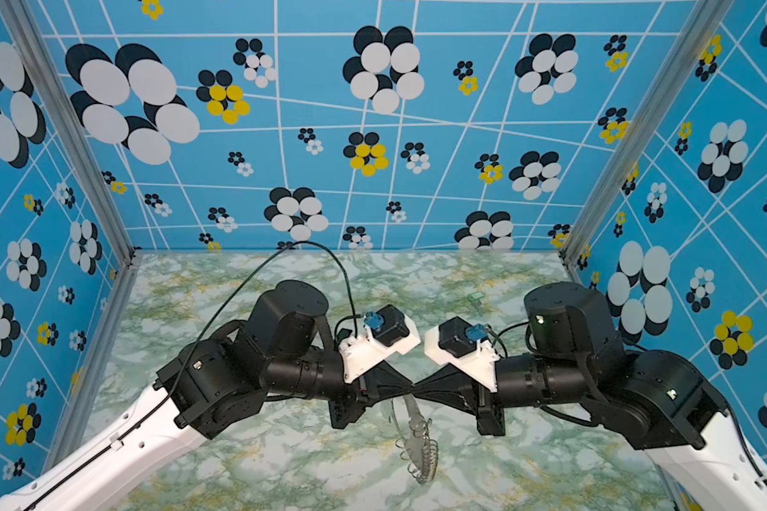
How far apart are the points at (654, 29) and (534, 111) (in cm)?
22.4
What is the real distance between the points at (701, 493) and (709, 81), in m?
0.774
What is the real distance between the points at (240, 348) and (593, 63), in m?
0.887
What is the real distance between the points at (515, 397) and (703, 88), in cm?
75.3
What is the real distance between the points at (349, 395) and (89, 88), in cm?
82.7
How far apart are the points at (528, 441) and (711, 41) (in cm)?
78.7
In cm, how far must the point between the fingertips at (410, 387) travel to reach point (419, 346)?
10.4
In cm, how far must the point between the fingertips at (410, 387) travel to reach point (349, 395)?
10.8
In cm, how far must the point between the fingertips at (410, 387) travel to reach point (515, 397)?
12.2
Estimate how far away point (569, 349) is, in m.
0.453
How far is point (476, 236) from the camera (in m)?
1.227
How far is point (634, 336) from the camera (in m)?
1.016
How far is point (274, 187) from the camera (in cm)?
111.6
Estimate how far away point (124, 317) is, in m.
1.102
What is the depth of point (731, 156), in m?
0.782
